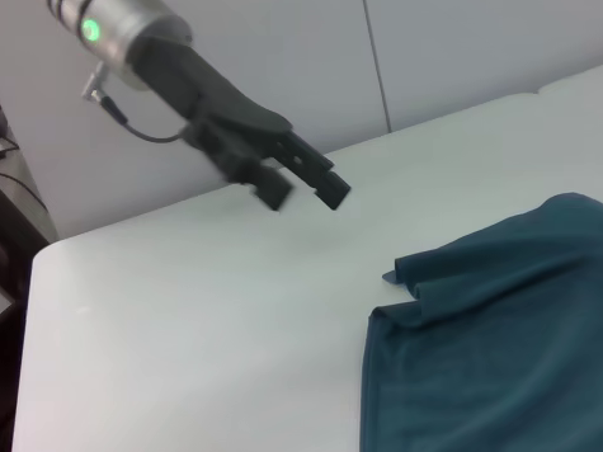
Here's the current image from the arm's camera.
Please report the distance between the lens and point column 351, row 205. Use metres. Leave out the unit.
0.75

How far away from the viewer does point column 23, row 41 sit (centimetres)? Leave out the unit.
76

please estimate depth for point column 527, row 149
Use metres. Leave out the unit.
0.76

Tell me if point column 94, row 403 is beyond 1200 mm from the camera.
No

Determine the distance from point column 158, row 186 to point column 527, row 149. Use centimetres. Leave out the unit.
40

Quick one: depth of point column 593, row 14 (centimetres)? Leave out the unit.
87

